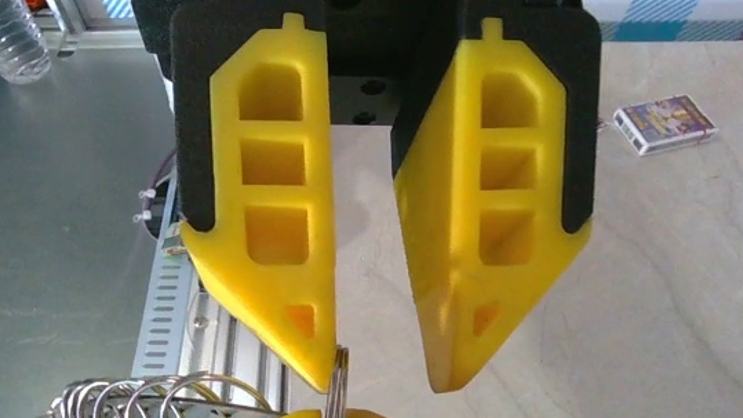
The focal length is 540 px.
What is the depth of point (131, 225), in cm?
54.7
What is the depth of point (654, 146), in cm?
57.7
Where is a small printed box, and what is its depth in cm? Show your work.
Pixel: (672, 122)
Endpoints: (623, 133), (704, 115)
Size in pixels = sqrt((704 - 623)**2 + (133 - 115)**2) = 83 px
Actual size ~ 9.2 cm
Distance from the camera = focal length * actual size / size in pixels = 540 * 9.2 / 83 = 59.9 cm
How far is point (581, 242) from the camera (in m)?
0.10
